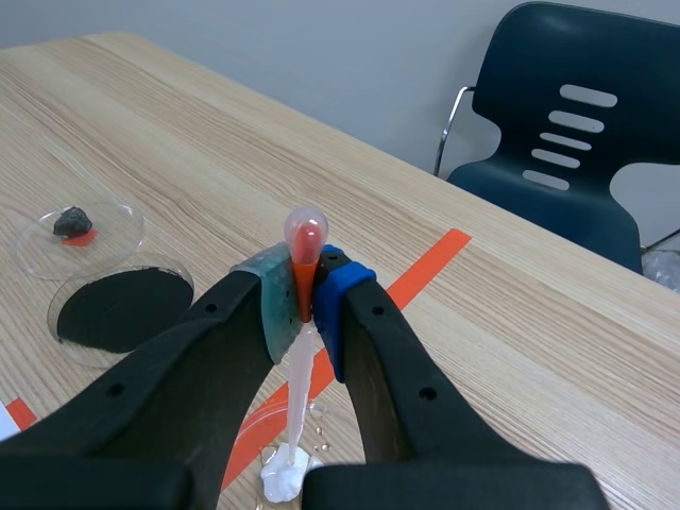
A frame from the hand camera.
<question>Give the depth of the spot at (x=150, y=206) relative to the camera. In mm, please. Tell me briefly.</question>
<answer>The depth is 365 millimetres.</answer>
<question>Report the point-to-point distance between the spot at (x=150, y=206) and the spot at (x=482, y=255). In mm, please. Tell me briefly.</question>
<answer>They're about 294 millimetres apart.</answer>
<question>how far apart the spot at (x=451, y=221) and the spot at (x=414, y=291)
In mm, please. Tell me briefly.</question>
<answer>Somewhere around 102 millimetres.</answer>
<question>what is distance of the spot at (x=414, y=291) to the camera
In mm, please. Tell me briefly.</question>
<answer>Depth: 322 millimetres.</answer>
